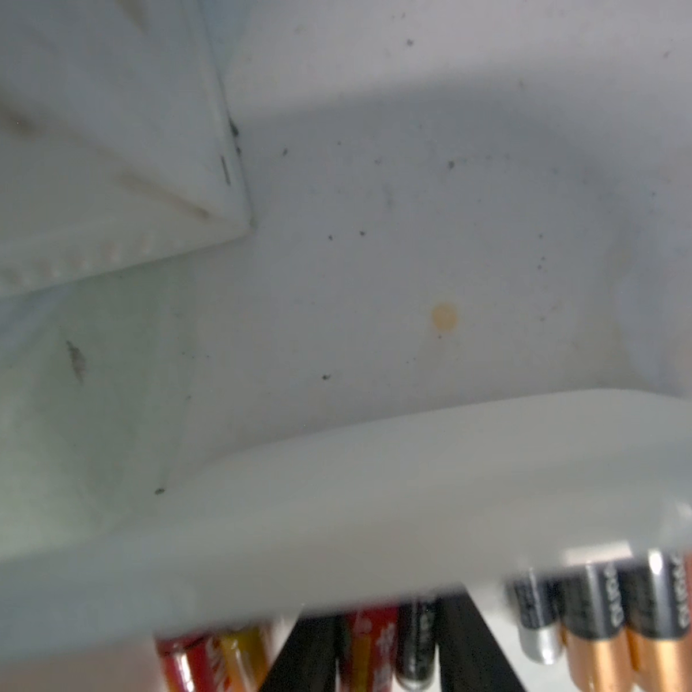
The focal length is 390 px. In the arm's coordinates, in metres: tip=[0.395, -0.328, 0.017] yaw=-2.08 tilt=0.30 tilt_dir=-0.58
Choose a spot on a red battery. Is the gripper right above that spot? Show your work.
Red battery: at (371, 623)
Where the gripper would land: (389, 586)
Error right in the picture ≈ -0.004 m
Error up in the picture ≈ 0.003 m
Picture right, in the arm's axes = (cos(yaw), sin(yaw)) = (cos(-2.08), sin(-2.08)) = (-0.487, -0.873)
Picture up, in the arm's axes = (-sin(yaw), cos(yaw)) = (0.873, -0.487)
Move = error right · picture right + error up · picture up = -0.004 · (-0.487, -0.873) + 0.003 · (0.873, -0.487) = (0.005, 0.002) m
Goal = tip + move = (0.395, -0.328) + (0.005, 0.002) = (0.400, -0.326) m
Distance to move = √(0.005² + 0.002²) = 0.005 m
Lined up (within 0.02 m)? 0.005 < 0.02, so yes
